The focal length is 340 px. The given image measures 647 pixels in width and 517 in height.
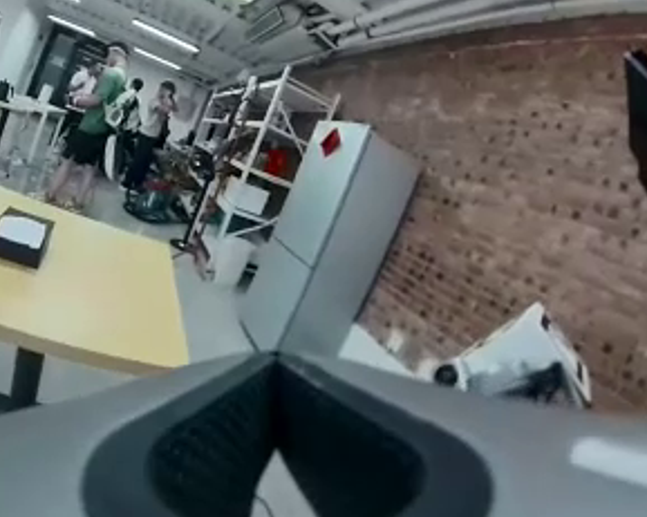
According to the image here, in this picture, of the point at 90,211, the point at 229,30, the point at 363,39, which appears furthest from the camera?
the point at 229,30

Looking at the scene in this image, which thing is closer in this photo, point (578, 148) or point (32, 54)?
point (578, 148)

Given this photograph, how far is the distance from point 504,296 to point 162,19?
18.646 feet

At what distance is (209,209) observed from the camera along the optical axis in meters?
3.53

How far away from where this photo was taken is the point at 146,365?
0.53 m

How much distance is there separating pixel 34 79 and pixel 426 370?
20.680ft

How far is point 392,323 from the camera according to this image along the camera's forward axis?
205.6cm

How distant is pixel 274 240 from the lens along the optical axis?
2179 millimetres

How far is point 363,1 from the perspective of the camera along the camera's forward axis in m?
2.54

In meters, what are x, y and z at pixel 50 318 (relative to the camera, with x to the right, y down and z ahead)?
(-0.452, 0.124, 0.470)

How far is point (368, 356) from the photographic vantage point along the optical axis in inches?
83.85

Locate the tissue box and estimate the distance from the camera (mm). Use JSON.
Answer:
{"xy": [19, 238], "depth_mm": 492}

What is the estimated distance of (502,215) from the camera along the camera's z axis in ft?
5.39

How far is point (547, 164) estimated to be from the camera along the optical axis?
4.864 feet

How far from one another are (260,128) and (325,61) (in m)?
1.43

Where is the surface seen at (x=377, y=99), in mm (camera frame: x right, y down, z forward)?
(473, -1281, 2572)

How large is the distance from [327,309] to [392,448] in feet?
6.55

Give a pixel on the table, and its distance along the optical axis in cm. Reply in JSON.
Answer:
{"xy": [83, 296], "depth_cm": 57.6}

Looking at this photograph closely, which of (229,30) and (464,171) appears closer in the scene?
(464,171)
